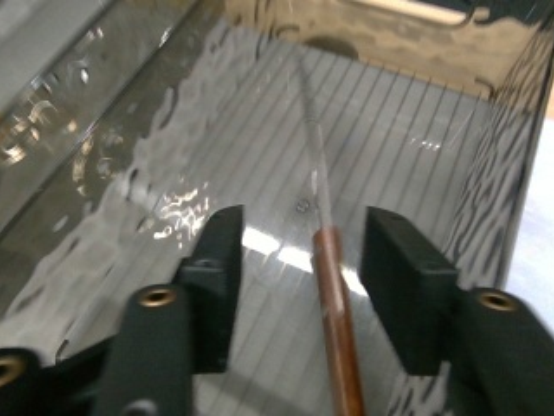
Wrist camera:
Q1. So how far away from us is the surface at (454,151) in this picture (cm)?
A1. Approximately 21.8 centimeters.

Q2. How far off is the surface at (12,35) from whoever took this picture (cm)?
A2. Approximately 27.5 centimeters.

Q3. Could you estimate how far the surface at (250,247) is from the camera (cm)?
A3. 19.8 centimeters, roughly.

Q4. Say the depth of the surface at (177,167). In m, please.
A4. 0.215 meters, roughly.

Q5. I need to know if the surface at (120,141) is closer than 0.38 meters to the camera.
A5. Yes

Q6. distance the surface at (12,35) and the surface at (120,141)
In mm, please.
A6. I'd say 199 millimeters.

